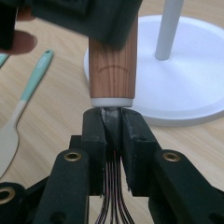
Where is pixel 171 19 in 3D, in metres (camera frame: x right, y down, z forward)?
(0.064, -0.101, 0.226)

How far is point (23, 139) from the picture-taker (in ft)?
0.709

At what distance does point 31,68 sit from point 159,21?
0.209 m

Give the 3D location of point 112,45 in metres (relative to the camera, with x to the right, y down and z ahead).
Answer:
(0.000, -0.027, 0.083)

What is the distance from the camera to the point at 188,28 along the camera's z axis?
1.011ft

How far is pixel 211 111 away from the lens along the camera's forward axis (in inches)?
8.47

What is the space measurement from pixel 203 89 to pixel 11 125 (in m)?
0.222

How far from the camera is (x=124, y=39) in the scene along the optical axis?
0.278 feet

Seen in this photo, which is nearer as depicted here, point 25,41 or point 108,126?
point 108,126

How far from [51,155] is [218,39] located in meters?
0.265

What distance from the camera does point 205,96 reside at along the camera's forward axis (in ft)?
0.750

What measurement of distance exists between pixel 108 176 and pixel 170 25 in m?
0.203

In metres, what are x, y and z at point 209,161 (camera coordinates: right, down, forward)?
(0.090, 0.046, 0.196)

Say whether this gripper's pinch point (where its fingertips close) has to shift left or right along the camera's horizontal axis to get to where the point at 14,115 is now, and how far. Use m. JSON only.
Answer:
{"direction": "left", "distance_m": 0.115}

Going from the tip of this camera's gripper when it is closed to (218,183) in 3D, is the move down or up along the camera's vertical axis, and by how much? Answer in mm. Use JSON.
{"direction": "down", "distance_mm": 53}

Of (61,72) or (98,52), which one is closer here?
(98,52)

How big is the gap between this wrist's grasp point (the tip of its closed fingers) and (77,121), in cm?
12.2

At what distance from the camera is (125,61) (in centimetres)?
8.7

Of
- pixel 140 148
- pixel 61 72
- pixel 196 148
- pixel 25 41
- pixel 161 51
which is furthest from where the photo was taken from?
pixel 61 72

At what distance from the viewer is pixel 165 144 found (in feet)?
0.683

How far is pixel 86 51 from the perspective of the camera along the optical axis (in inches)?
11.28

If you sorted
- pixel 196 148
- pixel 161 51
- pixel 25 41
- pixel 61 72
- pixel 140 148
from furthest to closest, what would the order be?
pixel 61 72 > pixel 161 51 > pixel 196 148 > pixel 25 41 > pixel 140 148

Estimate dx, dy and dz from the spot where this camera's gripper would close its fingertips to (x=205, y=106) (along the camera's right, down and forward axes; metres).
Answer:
(0.099, -0.014, 0.107)

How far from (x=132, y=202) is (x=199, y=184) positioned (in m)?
0.129

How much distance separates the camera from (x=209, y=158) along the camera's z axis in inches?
7.80

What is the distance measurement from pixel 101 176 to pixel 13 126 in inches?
7.33
